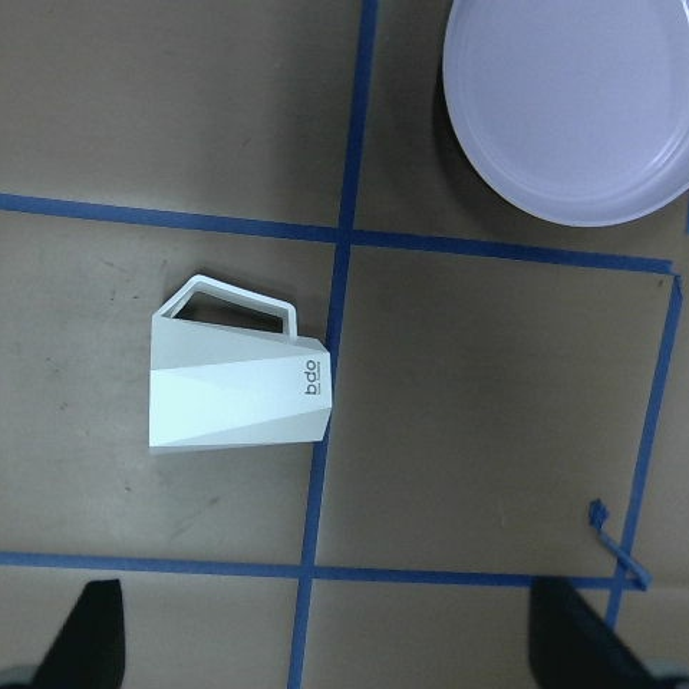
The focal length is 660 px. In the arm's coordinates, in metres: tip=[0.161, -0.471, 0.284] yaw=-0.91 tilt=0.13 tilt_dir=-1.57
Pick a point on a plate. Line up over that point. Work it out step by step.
Plate: pixel (592, 106)
Spot straight below the gripper: (261, 377)
Offset right in the picture: about 0.222 m
Offset up in the picture: about 0.160 m
Picture right, in the arm's axes = (cos(yaw), sin(yaw)) = (cos(-0.91), sin(-0.91)) = (0.614, -0.790)
Picture up, in the arm's axes = (-sin(yaw), cos(yaw)) = (0.790, 0.614)
Move = offset right * picture right + offset up * picture up = 0.222 * (0.614, -0.790) + 0.160 * (0.790, 0.614) = (0.263, -0.077) m
Goal = tip + move = (0.161, -0.471) + (0.263, -0.077) = (0.424, -0.548) m
Distance to move = sqrt(0.263^2 + (-0.077)^2) = 0.274 m
Lined up before the move (within 0.02 m)? 0.274 >= 0.02, so no
